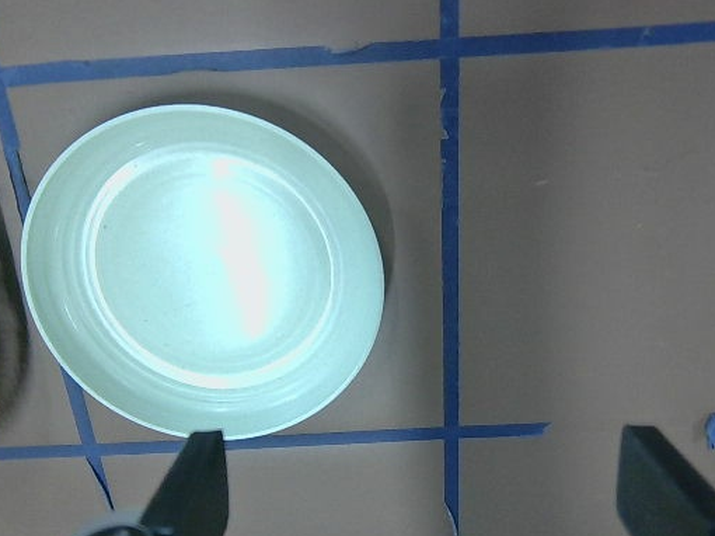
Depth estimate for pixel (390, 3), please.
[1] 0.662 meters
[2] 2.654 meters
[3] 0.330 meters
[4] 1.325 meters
3
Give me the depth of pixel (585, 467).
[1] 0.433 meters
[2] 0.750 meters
1
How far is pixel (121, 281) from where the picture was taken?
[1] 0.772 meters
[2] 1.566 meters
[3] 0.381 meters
3
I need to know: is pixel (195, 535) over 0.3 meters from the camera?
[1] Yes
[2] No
2
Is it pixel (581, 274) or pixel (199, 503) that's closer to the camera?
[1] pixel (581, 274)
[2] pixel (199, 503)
2
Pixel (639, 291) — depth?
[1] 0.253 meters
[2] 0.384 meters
2
